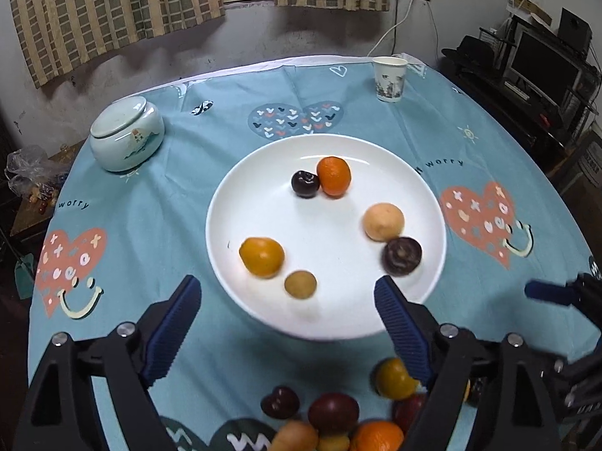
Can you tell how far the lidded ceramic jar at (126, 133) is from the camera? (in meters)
It's about 0.317 meters away.

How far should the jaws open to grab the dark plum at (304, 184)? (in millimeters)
It measures about 33 millimeters.

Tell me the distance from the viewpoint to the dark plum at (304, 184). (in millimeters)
Roughly 288 millimeters from the viewpoint.

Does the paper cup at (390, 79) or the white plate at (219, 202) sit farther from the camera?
My answer is the paper cup.

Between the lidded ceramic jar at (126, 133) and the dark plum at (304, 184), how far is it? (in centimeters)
It's about 27.2 centimeters.

